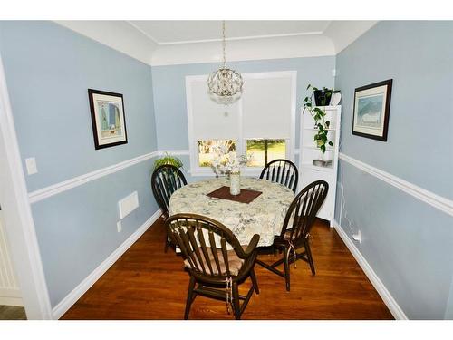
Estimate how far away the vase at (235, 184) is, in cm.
236.3
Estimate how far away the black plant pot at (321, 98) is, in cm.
322.7
